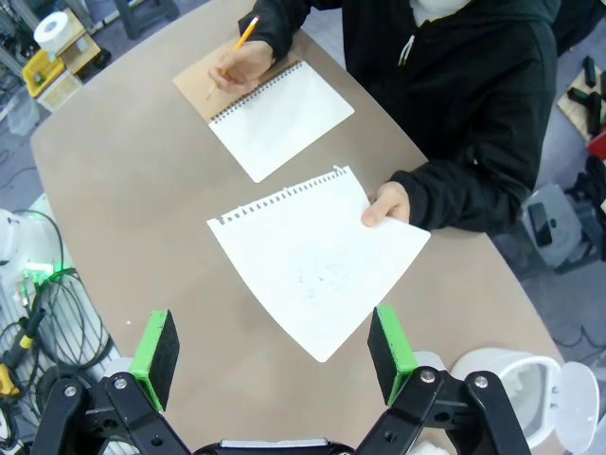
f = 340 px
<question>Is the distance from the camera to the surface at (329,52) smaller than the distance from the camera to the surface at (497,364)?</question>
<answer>no</answer>
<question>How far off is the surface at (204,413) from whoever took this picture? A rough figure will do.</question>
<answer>approximately 0.47 m</answer>
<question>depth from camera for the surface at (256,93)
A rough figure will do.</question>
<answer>approximately 0.56 m</answer>
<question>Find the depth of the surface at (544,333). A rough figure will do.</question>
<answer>approximately 0.48 m</answer>
